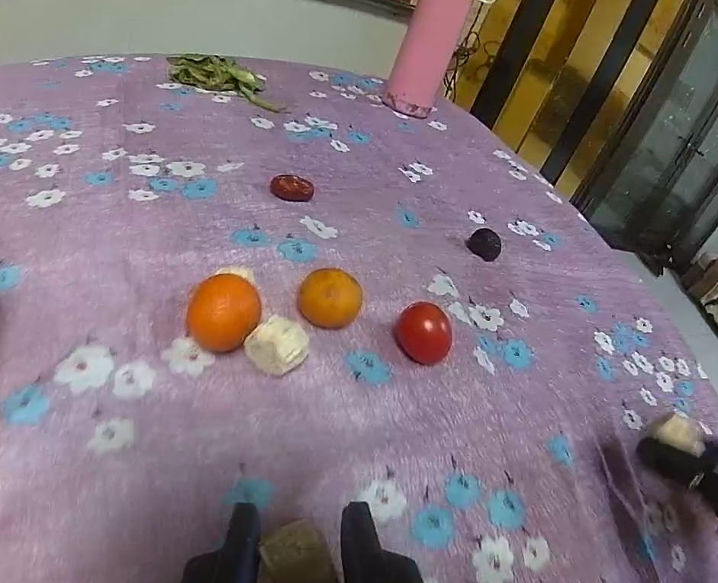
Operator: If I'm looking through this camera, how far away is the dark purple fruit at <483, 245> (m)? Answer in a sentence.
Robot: Its depth is about 0.348 m.
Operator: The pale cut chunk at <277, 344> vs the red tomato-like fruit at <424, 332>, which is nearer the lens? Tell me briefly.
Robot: Going with the pale cut chunk.
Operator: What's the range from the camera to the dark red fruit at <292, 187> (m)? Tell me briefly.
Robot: Approximately 0.316 m.
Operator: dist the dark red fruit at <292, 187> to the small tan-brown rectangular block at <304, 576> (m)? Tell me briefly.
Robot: Roughly 0.262 m.
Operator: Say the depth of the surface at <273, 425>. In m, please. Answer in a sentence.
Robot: The surface at <273, 425> sits about 0.185 m away.
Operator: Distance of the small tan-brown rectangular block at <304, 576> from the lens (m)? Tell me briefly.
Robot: Roughly 0.097 m.
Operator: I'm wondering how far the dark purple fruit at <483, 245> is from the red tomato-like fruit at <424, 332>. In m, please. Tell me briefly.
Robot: Roughly 0.144 m.
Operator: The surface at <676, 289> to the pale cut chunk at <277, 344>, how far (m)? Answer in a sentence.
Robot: It comes to 3.637 m.
